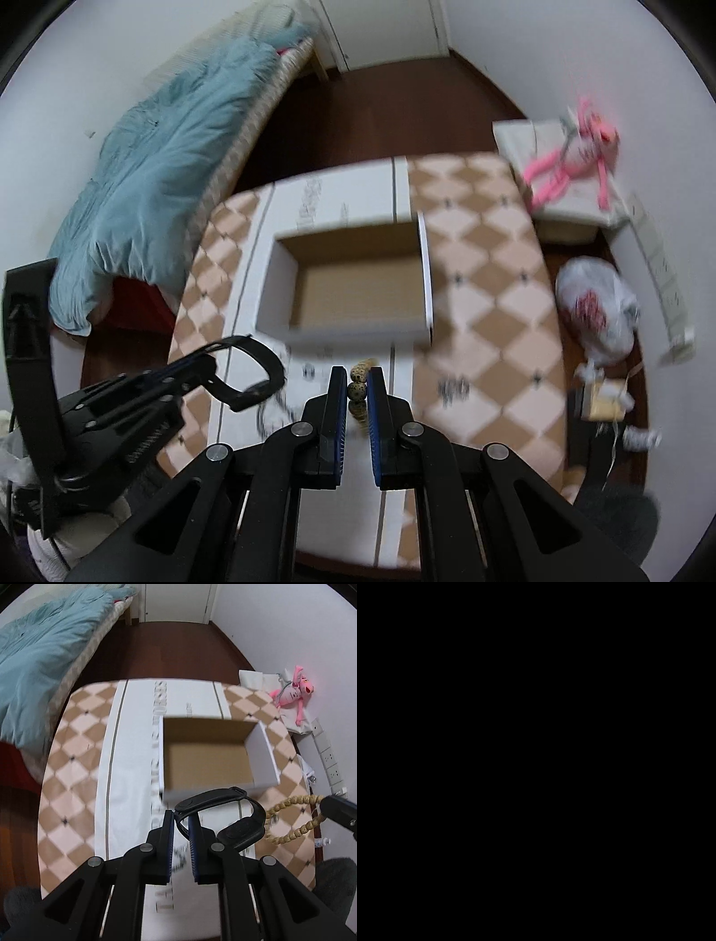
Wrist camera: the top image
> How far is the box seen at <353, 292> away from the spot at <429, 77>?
188.0 centimeters
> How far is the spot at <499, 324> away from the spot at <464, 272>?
7.5 centimeters
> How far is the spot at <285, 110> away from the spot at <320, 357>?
199.3 centimeters
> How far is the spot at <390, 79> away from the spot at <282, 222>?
176.5 centimeters
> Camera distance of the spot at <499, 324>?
27.4 centimeters
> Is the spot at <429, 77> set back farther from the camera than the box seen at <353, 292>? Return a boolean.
true
